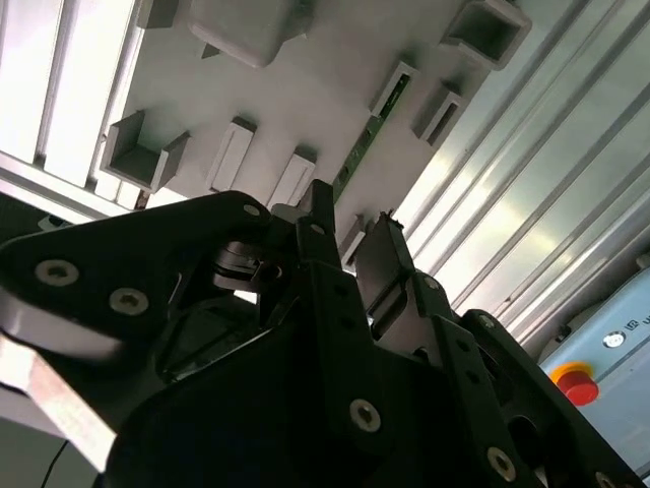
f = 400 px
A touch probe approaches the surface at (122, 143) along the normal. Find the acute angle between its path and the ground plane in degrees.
3°

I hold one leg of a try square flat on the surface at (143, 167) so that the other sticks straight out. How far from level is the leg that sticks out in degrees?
7°

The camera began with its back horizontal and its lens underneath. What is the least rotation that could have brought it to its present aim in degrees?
30°

